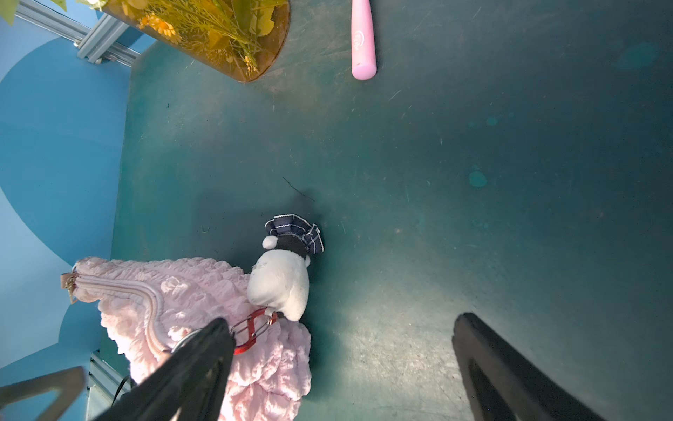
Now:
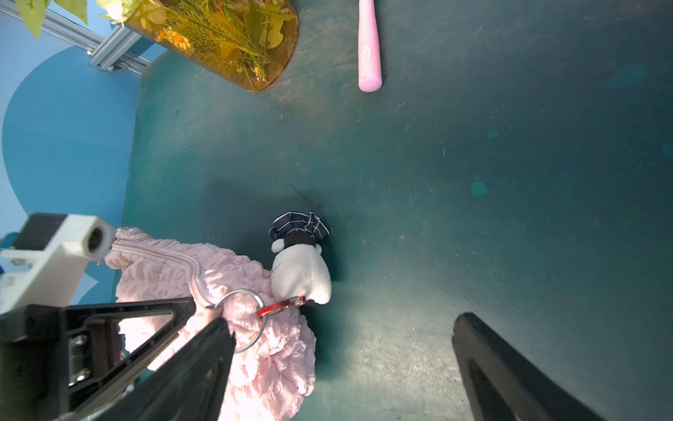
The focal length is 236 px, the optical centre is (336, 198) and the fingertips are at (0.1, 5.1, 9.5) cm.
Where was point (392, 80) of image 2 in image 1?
[387, 67]
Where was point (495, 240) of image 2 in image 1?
[494, 233]
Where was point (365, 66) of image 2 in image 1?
[359, 52]
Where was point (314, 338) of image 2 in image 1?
[307, 336]
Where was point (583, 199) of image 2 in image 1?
[587, 189]
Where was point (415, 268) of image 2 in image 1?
[411, 262]
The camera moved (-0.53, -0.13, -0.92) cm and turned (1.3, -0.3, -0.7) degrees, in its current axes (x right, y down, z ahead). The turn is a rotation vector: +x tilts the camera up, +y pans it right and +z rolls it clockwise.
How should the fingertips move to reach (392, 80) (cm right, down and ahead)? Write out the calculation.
Match in image 1: (387, 67)
Lens distortion: small
Corrected for the turn = (387, 67) rotated by (-1.3, 0.3, 0.7) degrees = (389, 74)
Disparity in y = 74 - 80 = -6 px, too small to triangulate
Depth by eye: about 26.1 cm
Right of the camera: about 6.1 cm
Down from the camera: about -12.1 cm
From the fingertips = (right, down, depth) - fingertips = (6.1, -12.1, 26.1) - (0.1, 5.1, 9.5) = (6.0, -17.2, 16.6) cm
If I closed now, would that point be between the fingertips? no
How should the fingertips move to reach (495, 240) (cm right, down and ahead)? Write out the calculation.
Match in image 1: (494, 233)
Lens distortion: small
Corrected for the turn = (494, 233) rotated by (-1.3, 0.3, 0.7) degrees = (496, 241)
Disparity in x = 496 - 495 = 1 px, too small to triangulate
Depth by eye: about 19.5 cm
Right of the camera: about 13.1 cm
Down from the camera: about 3.3 cm
From the fingertips = (right, down, depth) - fingertips = (13.1, 3.3, 19.5) - (0.1, 5.1, 9.5) = (13.0, -1.8, 10.0) cm
If I closed now, would that point be between the fingertips? no
